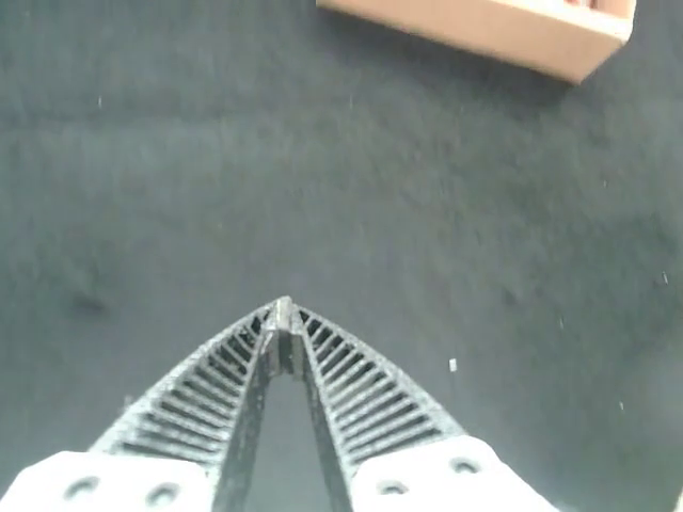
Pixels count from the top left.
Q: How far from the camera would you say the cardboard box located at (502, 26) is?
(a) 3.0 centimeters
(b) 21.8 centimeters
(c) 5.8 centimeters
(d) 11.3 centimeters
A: (b)
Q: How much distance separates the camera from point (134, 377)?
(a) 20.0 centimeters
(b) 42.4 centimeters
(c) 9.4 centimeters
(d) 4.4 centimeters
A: (a)
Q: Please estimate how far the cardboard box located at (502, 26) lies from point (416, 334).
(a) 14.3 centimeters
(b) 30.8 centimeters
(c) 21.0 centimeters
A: (a)
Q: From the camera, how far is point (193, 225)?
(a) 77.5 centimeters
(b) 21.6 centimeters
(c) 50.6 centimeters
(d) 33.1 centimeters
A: (b)
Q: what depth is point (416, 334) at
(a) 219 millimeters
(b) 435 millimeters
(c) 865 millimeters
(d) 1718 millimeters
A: (a)
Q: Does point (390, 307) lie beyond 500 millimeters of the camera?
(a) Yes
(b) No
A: (b)
